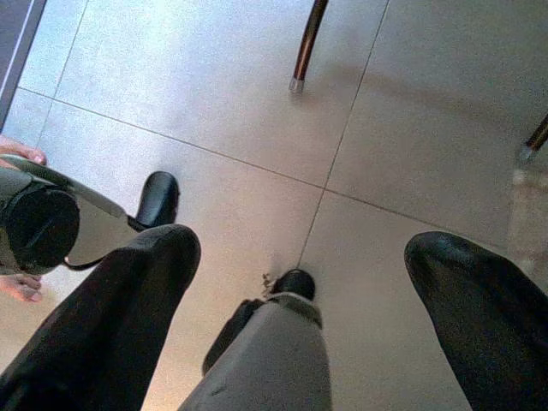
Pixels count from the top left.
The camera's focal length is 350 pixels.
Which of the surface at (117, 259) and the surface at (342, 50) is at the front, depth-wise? The surface at (117, 259).
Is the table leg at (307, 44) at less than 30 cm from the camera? No.
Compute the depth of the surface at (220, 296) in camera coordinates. Approx. 63.0 cm.
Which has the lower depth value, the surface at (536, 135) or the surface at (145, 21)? The surface at (536, 135).
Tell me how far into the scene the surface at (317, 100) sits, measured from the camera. Approx. 60.8 cm.
